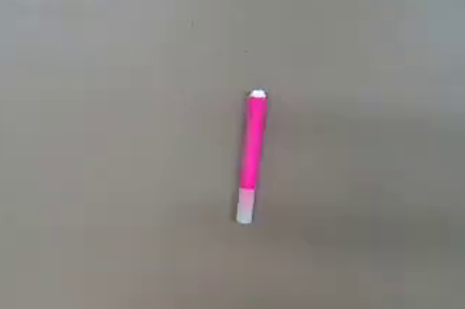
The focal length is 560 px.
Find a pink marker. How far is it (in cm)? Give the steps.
Location: (256, 102)
Endpoints: (245, 224), (258, 90)
Span in pixels = √((258 − 245)² + (224 − 90)²) = 135 px
True span ≈ 13.3 cm
Distance = focal length × true span / span in pixels = 560 × 13.3 / 135 = 55.2 cm
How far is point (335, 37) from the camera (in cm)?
52.4
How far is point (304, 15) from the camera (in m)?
0.520
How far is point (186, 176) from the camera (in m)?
0.560
